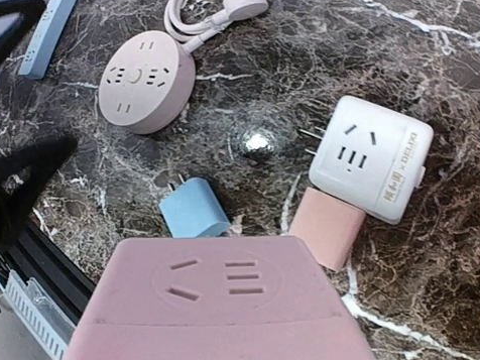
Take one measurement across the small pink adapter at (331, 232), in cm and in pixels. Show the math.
Real size ≈ 4.1 cm
Opposite edges: (294, 216), (353, 242)
Size in pixels = √((353 - 294)² + (242 - 216)²) = 64 px
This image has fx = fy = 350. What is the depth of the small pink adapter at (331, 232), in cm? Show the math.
Distance from the camera = focal length · real size / size in pixels = 350 · 4.1 / 64 = 22.4 cm
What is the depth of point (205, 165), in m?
0.288
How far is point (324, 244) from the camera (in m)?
0.207
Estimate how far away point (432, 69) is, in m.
0.208
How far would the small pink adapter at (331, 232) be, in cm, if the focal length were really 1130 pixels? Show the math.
Distance from the camera = focal length · real size / size in pixels = 1130 · 4.1 / 64 = 72.4 cm
